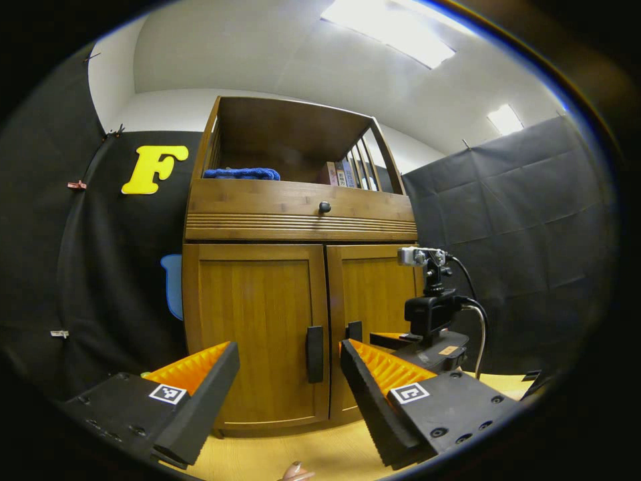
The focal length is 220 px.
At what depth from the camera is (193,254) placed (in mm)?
345

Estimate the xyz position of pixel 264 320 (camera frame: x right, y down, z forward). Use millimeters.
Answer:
(-102, 172, 367)

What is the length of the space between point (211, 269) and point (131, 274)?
1.903 ft

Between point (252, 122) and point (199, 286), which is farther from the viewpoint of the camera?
point (252, 122)

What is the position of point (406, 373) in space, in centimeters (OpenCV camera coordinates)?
(5.0, 8.0, 8.8)

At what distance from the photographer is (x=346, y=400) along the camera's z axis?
1.242ft

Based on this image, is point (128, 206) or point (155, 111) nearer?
point (128, 206)

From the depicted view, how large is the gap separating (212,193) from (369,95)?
7.595 ft

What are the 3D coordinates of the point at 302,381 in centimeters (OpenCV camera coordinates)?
(-2.5, 33.6, 36.1)

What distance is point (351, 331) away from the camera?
39.8 cm

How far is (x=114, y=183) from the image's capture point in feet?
1.955

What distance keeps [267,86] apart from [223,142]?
4.931 feet

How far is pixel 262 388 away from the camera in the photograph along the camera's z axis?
0.328 m

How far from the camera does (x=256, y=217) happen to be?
1.346 ft

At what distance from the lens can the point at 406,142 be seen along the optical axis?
90.40 inches

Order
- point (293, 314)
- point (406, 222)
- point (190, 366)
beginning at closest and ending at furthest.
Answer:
point (190, 366)
point (293, 314)
point (406, 222)

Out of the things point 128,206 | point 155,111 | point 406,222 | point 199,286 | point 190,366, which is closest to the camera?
point 190,366

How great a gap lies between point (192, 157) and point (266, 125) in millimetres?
427

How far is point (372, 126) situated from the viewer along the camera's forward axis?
76.4 centimetres

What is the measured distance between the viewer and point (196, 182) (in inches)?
15.38

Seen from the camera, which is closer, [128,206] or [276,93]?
[128,206]

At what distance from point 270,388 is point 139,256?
0.729 m

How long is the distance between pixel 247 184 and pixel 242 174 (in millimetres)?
67
